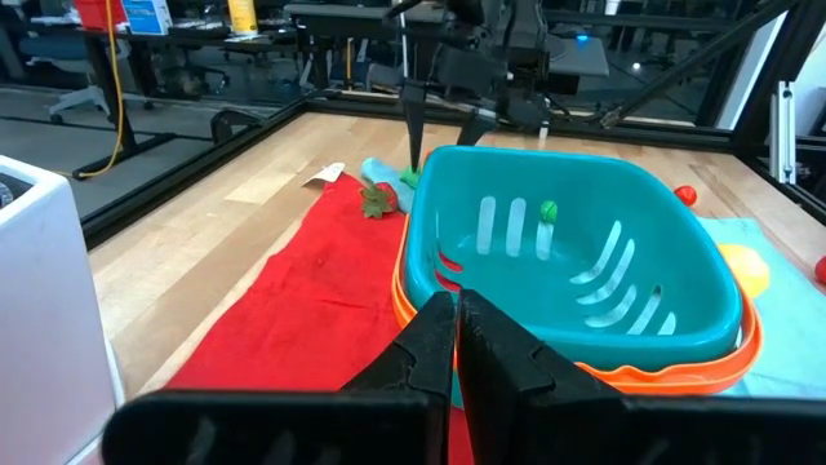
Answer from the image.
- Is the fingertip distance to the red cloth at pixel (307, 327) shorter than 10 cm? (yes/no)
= No.
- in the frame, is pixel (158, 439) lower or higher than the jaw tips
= Lower.
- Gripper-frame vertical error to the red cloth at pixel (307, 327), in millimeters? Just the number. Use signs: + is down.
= 99
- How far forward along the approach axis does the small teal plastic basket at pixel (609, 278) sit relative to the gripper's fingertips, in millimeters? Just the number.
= 194
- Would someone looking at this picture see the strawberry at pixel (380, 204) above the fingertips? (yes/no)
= Yes.
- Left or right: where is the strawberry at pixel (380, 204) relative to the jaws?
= left
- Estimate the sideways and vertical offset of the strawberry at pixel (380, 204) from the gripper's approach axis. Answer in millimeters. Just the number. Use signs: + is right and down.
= -48, 56
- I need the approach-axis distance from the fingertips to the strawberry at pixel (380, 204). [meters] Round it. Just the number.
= 0.31
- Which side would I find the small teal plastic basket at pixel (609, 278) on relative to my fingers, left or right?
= right
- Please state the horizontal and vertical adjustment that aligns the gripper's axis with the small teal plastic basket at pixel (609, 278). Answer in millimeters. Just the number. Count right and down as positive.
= 137, 83
